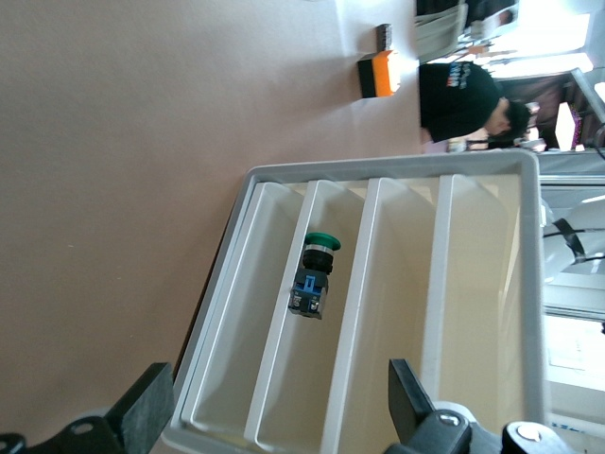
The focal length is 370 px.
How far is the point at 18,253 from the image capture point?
8.60 inches

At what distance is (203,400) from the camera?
32.6 cm

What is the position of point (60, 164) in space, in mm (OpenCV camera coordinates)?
(-160, -44, 237)

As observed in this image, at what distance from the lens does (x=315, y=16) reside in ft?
1.853

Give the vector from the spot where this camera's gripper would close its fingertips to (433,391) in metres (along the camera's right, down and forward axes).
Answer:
(0.096, 0.045, 0.080)

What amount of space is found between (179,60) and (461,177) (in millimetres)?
273

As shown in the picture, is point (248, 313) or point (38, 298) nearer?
point (38, 298)

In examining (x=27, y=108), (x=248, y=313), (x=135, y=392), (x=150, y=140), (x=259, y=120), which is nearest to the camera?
(x=135, y=392)

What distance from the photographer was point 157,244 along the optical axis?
0.312 m

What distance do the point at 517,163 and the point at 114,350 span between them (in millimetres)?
359

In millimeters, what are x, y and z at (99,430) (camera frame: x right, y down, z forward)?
(-58, 56, 102)

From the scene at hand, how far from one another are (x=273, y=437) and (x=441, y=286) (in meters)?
0.180

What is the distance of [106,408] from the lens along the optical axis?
27.5 centimetres

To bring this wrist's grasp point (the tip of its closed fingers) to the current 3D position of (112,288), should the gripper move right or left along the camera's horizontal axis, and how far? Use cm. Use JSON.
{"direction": "left", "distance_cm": 13.6}

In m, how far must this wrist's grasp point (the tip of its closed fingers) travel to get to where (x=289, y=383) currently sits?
0.165

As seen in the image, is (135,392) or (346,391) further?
(346,391)

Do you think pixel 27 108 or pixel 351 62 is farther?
pixel 351 62

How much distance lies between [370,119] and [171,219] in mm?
639

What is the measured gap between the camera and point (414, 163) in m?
0.340

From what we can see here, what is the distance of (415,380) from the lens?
130mm

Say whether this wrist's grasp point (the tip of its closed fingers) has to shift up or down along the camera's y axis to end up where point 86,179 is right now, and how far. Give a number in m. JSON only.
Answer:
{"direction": "up", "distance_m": 0.098}

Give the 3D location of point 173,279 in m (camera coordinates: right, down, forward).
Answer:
(-0.119, 0.044, 0.331)

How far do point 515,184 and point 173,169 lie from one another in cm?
30.0

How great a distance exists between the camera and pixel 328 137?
0.635 m

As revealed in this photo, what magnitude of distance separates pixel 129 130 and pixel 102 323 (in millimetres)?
147

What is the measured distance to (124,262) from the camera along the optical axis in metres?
0.284

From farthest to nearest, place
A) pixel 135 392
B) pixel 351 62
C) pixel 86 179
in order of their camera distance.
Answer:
pixel 351 62
pixel 86 179
pixel 135 392
